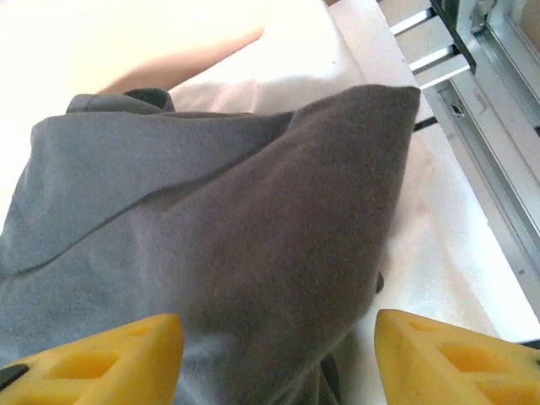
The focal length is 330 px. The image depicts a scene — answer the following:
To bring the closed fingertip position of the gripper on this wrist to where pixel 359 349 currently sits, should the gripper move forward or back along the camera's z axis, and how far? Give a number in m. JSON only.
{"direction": "forward", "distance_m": 0.031}

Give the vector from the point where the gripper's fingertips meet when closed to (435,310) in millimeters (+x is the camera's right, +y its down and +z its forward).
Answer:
(58, 4, 27)

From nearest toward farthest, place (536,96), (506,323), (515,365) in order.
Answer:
(515,365), (506,323), (536,96)

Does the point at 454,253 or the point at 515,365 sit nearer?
the point at 515,365

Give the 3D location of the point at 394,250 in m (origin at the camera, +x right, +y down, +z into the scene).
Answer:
(0.048, 0.017, 0.128)

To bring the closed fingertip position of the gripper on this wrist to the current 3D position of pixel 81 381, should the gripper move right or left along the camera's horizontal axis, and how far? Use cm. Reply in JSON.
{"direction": "left", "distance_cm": 3.6}

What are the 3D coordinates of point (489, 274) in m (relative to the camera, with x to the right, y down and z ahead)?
(0.087, 0.027, 0.131)

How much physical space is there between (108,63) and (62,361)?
0.612ft

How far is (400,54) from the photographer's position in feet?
0.56

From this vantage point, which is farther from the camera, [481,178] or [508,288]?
[481,178]

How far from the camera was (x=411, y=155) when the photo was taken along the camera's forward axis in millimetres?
151

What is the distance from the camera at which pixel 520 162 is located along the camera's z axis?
0.15 metres

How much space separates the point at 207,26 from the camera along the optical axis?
0.634ft

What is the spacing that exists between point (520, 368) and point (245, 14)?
201 mm

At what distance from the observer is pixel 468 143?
0.16 metres

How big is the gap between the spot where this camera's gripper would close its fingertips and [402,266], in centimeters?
5.9

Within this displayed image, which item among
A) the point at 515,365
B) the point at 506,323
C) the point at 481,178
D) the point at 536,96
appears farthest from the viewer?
the point at 536,96

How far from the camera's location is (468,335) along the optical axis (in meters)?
0.07

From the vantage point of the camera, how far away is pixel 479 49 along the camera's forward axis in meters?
0.20

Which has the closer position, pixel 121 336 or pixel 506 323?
pixel 121 336

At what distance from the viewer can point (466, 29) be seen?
7.64 inches

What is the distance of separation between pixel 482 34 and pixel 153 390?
0.803 feet

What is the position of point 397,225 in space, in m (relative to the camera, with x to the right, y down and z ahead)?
(0.051, 0.008, 0.133)

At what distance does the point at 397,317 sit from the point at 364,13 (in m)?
0.17

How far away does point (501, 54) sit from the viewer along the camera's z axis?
0.19 m

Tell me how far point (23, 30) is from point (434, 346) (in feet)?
0.75

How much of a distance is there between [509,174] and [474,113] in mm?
36
